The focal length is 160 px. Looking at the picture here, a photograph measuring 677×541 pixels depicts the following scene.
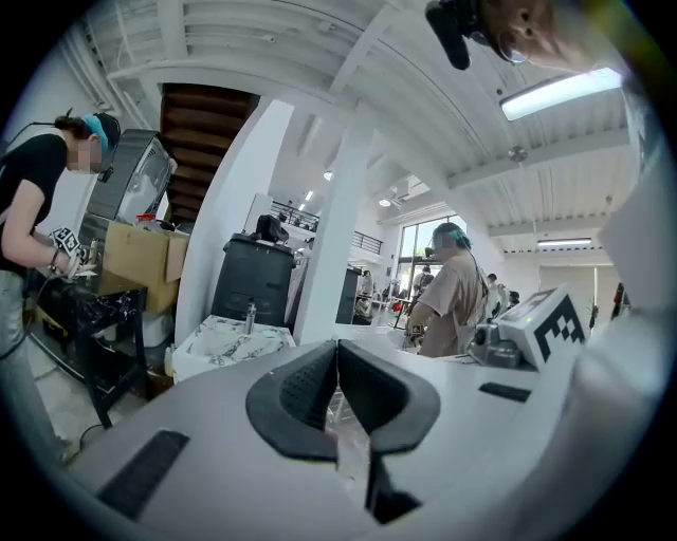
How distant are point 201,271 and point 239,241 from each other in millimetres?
364

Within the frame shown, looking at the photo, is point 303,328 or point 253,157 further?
point 253,157

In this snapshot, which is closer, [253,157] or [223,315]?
[223,315]

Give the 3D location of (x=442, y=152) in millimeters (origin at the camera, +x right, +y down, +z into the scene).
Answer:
(1311, -1414, 1507)

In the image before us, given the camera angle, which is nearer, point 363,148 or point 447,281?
point 447,281

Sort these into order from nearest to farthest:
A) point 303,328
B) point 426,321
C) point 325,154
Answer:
point 426,321 → point 303,328 → point 325,154

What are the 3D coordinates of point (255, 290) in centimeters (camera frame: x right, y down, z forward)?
(-59.9, 17.4, 109.9)

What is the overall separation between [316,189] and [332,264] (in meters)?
5.297

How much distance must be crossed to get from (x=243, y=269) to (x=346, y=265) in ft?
2.430

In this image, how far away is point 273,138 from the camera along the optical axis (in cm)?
188.2

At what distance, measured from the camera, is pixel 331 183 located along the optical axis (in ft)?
3.725

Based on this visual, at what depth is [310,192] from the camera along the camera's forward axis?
5.502m

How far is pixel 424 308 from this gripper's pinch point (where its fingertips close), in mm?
719

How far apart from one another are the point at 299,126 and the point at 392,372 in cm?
484.0

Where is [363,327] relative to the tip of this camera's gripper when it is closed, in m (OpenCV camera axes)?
(0.231, 0.489, 1.254)

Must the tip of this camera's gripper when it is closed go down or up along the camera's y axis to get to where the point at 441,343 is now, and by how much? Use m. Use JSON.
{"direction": "down", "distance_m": 0.326}

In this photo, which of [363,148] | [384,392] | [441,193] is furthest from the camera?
[441,193]

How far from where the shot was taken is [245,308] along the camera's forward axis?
106.1 cm

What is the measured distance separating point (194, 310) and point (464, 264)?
1.694 m

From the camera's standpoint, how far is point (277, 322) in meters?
1.191

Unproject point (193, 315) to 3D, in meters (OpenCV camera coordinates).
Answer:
(-1.040, 0.355, 0.899)

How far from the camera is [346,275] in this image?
5.128ft

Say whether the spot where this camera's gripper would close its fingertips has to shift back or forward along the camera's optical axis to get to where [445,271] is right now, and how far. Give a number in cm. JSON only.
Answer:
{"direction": "forward", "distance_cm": 54.9}

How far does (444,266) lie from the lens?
67.8cm

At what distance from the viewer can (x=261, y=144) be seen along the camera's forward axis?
1.432 metres

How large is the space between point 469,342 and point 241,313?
1382 mm

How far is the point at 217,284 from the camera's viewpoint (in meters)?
1.038
